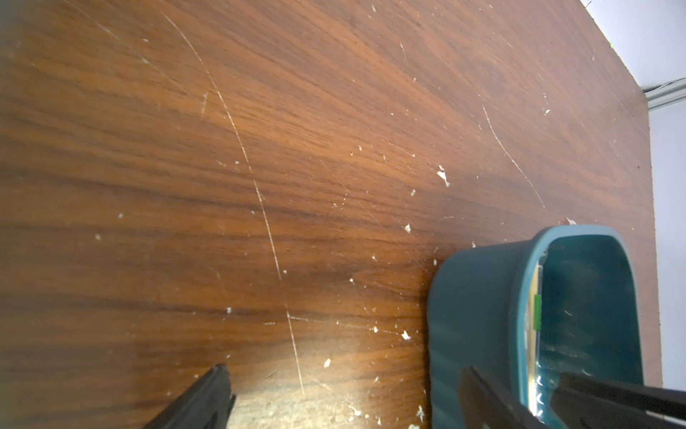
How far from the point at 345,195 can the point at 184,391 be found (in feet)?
0.38

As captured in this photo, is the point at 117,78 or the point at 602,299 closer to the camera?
the point at 117,78

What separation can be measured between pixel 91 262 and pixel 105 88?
0.209 feet

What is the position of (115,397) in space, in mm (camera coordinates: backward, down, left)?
(-90, 58, 86)

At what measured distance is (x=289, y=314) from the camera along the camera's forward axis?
0.404 feet

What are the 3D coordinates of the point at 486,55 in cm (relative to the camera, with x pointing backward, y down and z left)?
(-22.7, -15.4, -13.5)

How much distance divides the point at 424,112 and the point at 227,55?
5.27 inches

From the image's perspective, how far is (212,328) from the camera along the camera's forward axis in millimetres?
106

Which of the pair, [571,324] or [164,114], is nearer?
[164,114]

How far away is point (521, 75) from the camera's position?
257 millimetres

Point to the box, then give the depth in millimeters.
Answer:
[471, 297], 127 millimeters

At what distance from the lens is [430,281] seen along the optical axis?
0.17 meters

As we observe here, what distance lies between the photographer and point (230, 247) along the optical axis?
11.2 centimetres

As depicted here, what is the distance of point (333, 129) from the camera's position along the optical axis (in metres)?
0.14

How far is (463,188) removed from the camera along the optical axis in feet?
0.64

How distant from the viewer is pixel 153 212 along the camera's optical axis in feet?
0.33

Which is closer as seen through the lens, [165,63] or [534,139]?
[165,63]

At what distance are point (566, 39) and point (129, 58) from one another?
48.0cm
